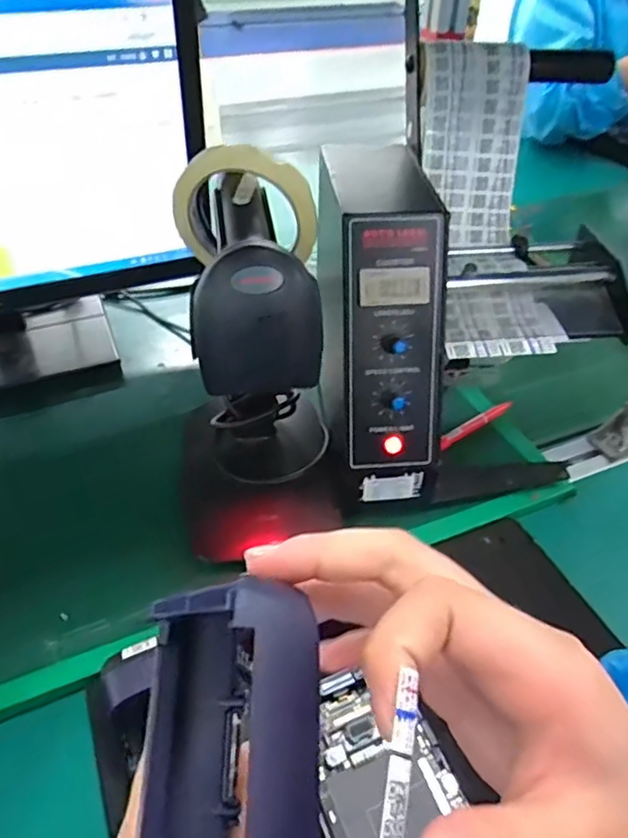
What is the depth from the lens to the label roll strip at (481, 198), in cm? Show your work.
Edges: (467, 40), (507, 358)
True size across the line of sight ≈ 25.0 cm
Size in pixels = √((507 − 467)² + (358 − 40)²) = 321 px
Focal length ≈ 600 px
Distance from the camera = focal length × true size / size in pixels = 600 × 25.0 / 321 = 46.7 cm
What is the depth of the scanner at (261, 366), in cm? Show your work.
Edges: (226, 172), (266, 543)
True size across the line of sight ≈ 26.3 cm
Size in pixels = √((266 − 226)² + (543 − 172)²) = 373 px
Distance from the camera = focal length × true size / size in pixels = 600 × 26.3 / 373 = 42.3 cm
